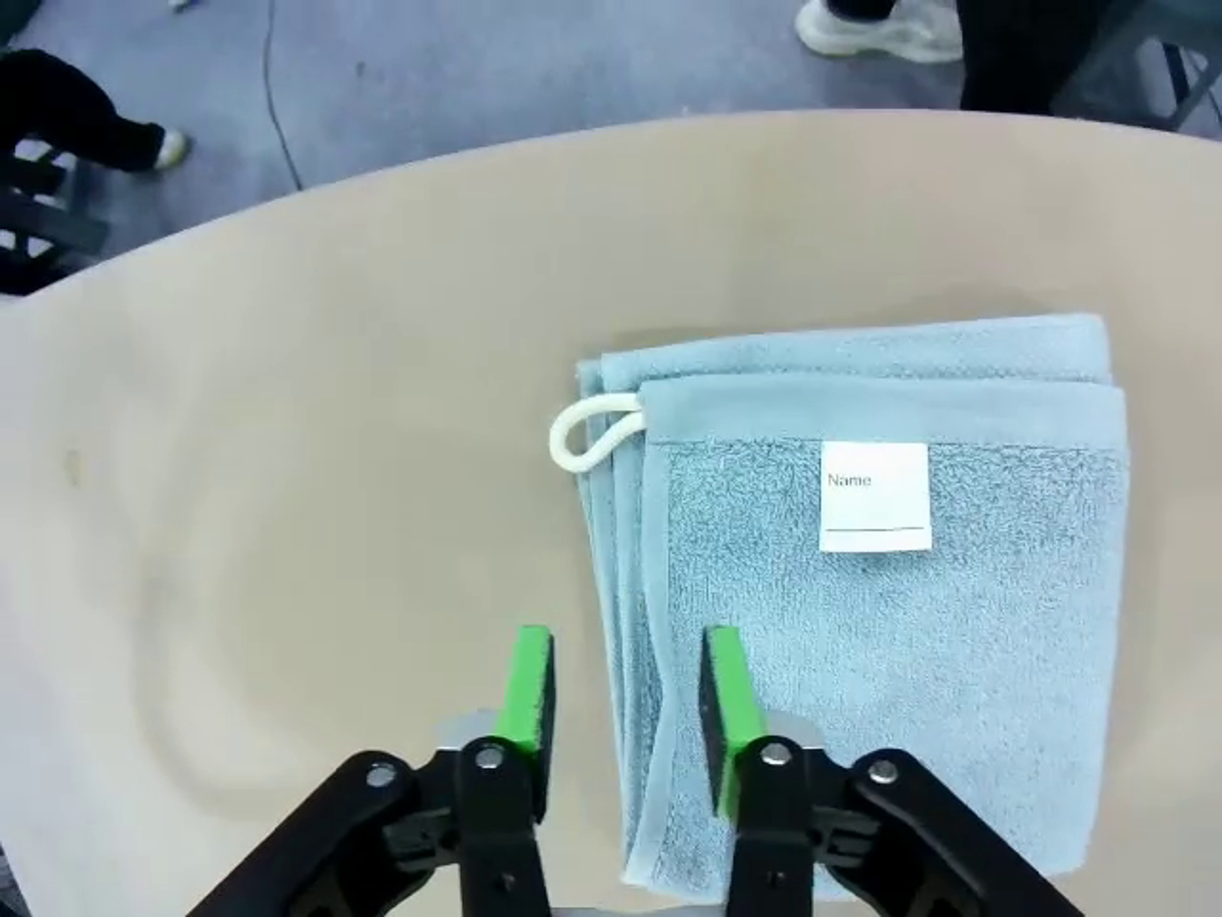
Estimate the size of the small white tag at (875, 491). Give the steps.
True size ≈ 3.2 cm
Edges: (875, 444), (875, 551)
Size in pixels = 551 - 444 = 107 px
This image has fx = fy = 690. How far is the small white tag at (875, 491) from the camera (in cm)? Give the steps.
Depth = focal length · true size / size in pixels = 690 · 3.2 / 107 = 20.6 cm
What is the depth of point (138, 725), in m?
0.290
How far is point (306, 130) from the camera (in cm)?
123.2
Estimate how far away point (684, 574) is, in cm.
21.8
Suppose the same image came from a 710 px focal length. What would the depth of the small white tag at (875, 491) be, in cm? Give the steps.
Depth = focal length · true size / size in pixels = 710 · 3.2 / 107 = 21.2 cm
